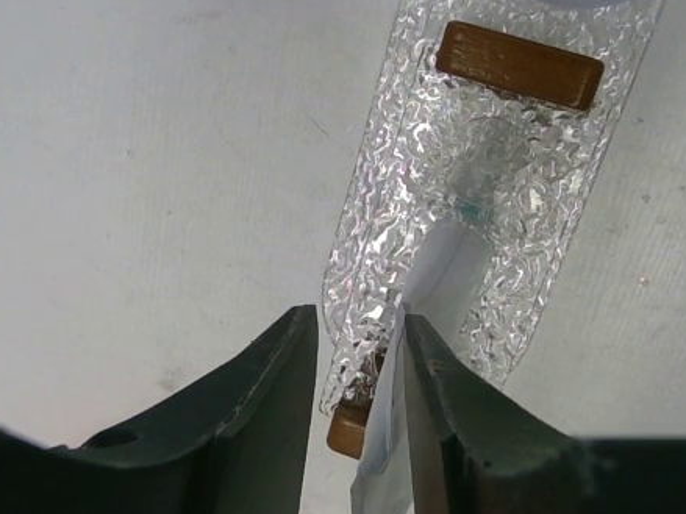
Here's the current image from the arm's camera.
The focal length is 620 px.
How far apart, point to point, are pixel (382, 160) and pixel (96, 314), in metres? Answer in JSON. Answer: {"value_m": 0.207}
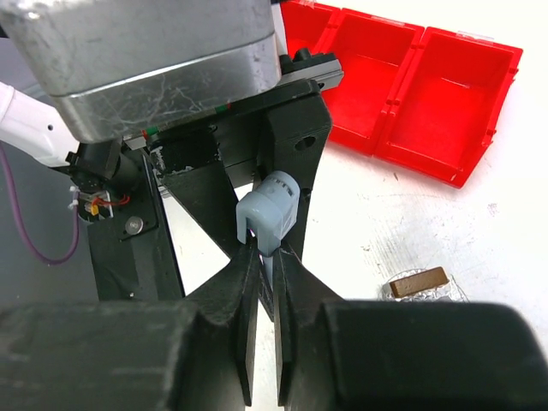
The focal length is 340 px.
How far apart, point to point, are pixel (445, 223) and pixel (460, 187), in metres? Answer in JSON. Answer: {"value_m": 0.051}
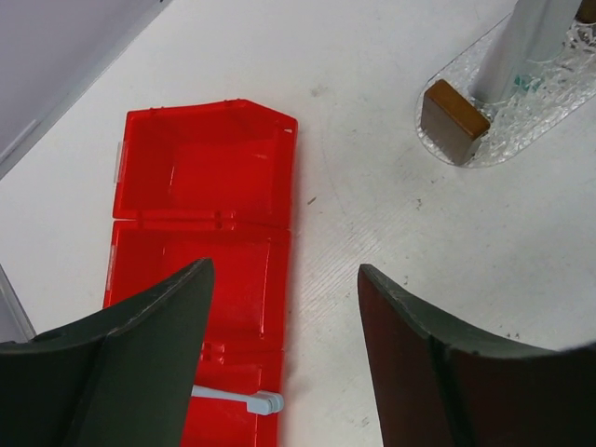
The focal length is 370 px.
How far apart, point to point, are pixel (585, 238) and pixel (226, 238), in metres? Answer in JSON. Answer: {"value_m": 0.341}
